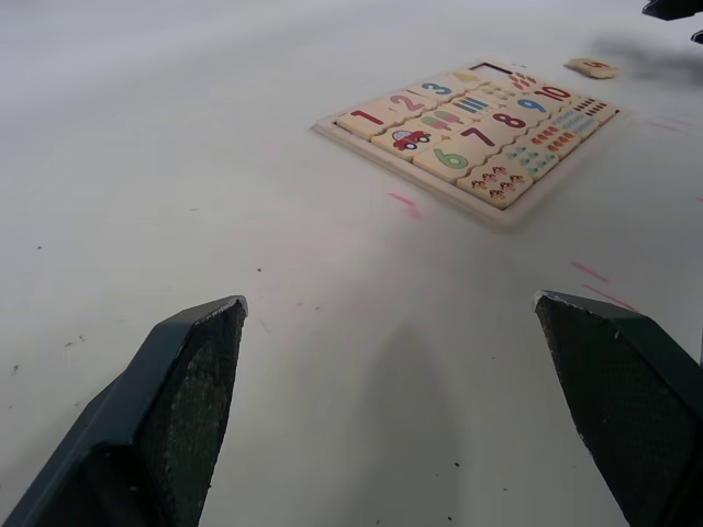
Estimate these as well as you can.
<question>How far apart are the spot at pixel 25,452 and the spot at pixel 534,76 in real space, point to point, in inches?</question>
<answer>~15.7 inches</answer>
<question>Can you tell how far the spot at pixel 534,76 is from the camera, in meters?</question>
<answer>~0.357 meters</answer>
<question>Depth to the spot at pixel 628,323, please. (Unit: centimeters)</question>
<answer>~7.4 centimeters</answer>
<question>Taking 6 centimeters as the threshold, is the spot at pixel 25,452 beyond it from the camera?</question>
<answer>yes</answer>
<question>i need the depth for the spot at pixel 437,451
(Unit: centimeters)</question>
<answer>~12.0 centimeters</answer>
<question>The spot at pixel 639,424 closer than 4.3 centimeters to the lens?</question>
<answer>no</answer>
